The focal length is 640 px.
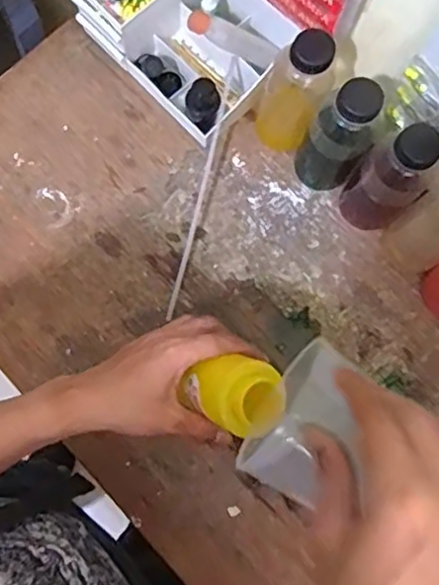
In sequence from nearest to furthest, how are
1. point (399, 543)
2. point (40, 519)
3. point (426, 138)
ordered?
point (399, 543) → point (40, 519) → point (426, 138)

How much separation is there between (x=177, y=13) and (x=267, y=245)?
0.981 feet

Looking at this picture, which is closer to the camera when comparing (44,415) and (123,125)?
(44,415)

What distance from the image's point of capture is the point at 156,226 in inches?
29.41

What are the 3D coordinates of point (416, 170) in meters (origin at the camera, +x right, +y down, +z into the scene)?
(0.182, -0.114, 0.599)

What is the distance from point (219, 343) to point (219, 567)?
0.964 feet

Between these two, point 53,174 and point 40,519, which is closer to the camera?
point 40,519

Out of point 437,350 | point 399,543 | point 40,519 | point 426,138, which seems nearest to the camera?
point 399,543

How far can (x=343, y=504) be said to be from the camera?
34.3cm

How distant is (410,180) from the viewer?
0.605m

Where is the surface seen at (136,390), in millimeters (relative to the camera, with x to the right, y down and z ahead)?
(-66, 77, 512)

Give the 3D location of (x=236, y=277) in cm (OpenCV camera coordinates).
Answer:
(1.9, -1.8, 74.1)

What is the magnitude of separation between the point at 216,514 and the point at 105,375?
25.6 centimetres

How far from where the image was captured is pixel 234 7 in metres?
0.757

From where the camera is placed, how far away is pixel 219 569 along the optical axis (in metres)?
0.708

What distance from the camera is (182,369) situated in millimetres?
528

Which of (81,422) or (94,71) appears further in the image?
(94,71)

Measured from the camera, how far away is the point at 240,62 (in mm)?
722

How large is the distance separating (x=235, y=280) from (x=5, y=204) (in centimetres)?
28.7

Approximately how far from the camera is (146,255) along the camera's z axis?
0.742 meters

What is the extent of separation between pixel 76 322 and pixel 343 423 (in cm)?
41.3

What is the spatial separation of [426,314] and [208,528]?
1.088ft

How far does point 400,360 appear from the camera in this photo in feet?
2.409
